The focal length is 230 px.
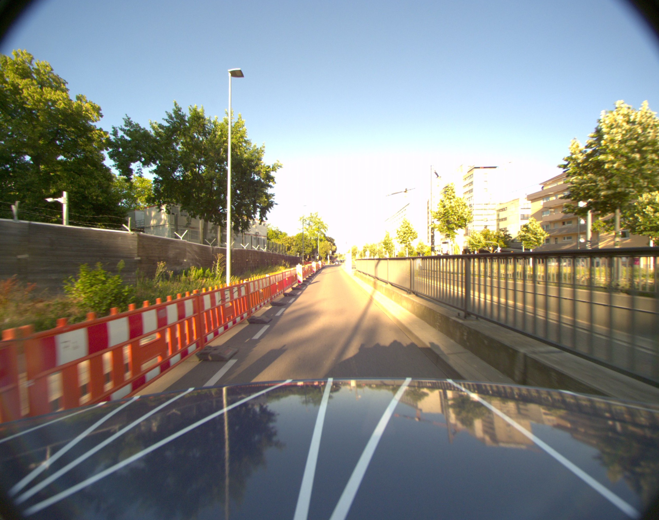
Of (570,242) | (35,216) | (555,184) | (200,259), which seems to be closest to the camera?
(200,259)

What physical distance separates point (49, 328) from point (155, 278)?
4.11m

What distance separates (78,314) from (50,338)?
27.4 inches

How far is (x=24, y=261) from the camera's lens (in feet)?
18.3

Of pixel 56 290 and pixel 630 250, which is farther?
pixel 630 250

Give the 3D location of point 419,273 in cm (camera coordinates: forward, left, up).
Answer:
(540, -207, -25)

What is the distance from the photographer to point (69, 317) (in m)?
4.79

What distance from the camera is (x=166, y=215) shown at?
2877 cm

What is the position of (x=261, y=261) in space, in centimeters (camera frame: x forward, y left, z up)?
(2076, 625, 11)

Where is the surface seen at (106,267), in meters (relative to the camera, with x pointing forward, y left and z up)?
(6.89, 6.69, -0.15)

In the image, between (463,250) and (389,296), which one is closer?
(389,296)

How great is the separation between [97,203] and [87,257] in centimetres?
2825

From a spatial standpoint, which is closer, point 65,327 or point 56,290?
point 65,327

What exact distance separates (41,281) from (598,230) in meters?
57.5

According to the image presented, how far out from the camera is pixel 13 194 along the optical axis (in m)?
24.0

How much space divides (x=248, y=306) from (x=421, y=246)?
57239mm

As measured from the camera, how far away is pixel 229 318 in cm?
502

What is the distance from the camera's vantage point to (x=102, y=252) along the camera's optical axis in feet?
22.3

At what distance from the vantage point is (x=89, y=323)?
15.8 ft

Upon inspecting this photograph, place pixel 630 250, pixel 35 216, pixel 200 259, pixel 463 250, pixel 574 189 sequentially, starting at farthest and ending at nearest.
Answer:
pixel 463 250, pixel 630 250, pixel 35 216, pixel 200 259, pixel 574 189

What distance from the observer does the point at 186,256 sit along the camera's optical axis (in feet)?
33.5

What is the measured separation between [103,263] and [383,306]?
8.50m

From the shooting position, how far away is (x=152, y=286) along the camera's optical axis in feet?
26.2
